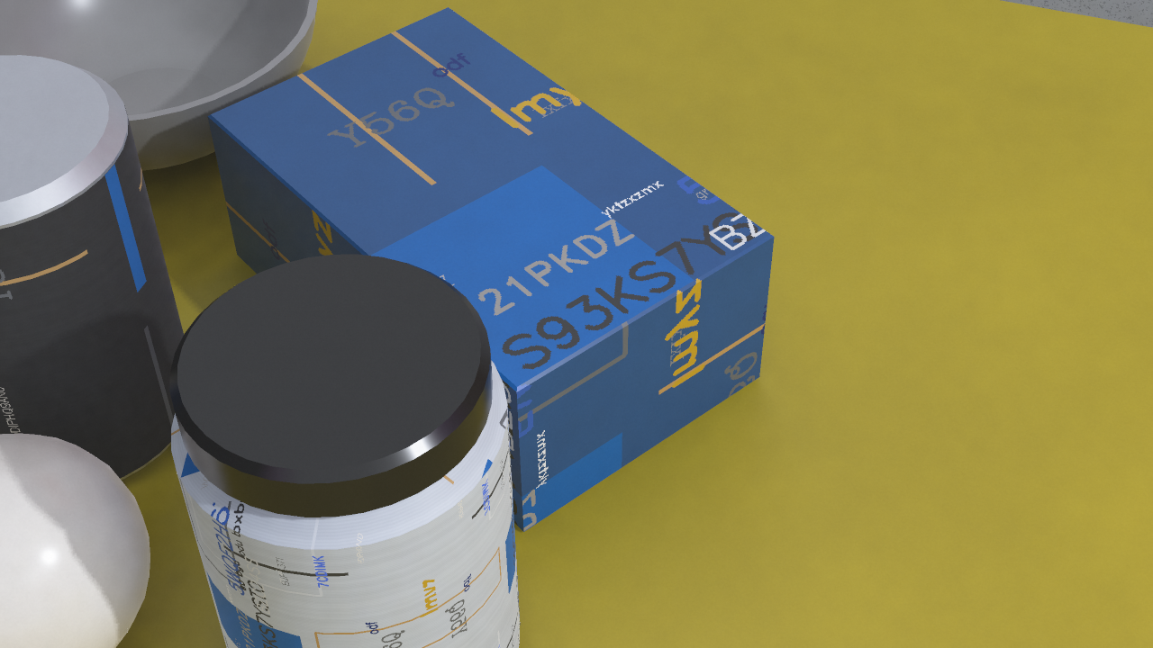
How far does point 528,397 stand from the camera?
418mm

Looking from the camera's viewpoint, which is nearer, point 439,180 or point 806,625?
point 806,625

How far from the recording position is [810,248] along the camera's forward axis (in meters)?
0.541

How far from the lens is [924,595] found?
0.438m

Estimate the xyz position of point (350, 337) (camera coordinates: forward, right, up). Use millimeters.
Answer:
(352, -50, -3)

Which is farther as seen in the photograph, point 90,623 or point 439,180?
point 439,180

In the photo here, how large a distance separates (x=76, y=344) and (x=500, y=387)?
131mm

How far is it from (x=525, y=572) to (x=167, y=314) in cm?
12.7

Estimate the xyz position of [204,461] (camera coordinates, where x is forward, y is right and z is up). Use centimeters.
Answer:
(33.4, -7.9, -2.9)

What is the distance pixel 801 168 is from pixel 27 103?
0.896 feet

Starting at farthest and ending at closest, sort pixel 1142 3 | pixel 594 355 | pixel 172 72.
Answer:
1. pixel 1142 3
2. pixel 172 72
3. pixel 594 355

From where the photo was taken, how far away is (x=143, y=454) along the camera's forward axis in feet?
1.526

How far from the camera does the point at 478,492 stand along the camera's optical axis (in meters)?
0.350

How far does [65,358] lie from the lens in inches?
16.77

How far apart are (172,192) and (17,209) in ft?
0.574

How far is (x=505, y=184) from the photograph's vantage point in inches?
18.61

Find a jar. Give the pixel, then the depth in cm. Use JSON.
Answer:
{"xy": [348, 460], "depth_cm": 32.6}

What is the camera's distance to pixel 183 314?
52.0 centimetres
